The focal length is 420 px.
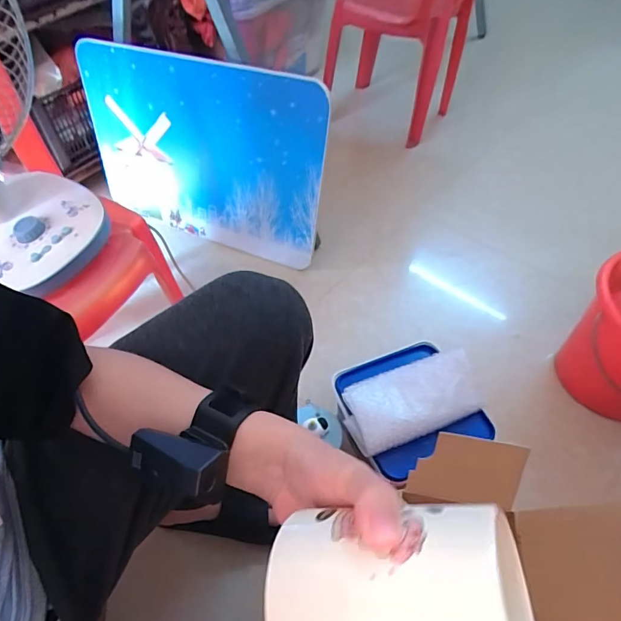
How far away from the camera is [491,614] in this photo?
161 mm

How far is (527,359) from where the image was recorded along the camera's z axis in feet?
2.91

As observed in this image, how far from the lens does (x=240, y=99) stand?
0.76 metres

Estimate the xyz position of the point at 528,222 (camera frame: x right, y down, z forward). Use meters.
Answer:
(0.511, -0.206, 1.117)

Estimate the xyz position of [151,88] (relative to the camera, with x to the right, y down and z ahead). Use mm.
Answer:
(-312, -427, 818)

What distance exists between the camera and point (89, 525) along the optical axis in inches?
13.61

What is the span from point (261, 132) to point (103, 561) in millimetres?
732

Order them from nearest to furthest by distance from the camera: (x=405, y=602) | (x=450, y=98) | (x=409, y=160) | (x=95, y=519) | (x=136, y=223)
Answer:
(x=405, y=602) → (x=95, y=519) → (x=136, y=223) → (x=409, y=160) → (x=450, y=98)

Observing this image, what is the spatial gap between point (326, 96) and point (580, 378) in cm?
64.1

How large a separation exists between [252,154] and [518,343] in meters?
0.65

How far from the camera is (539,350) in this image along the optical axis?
2.960 feet

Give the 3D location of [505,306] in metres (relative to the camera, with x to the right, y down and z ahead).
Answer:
(0.404, -0.003, 0.967)

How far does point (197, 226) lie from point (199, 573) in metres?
0.73

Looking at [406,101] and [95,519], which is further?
[406,101]

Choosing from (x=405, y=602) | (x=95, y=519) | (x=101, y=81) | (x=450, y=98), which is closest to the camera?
(x=405, y=602)

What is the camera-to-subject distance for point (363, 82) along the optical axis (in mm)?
1486

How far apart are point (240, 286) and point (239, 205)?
0.60 meters

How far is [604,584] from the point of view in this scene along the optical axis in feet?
1.23

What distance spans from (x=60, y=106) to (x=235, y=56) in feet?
1.54

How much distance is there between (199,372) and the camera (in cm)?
33.9

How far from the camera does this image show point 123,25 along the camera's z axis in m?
0.84

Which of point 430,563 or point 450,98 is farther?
point 450,98
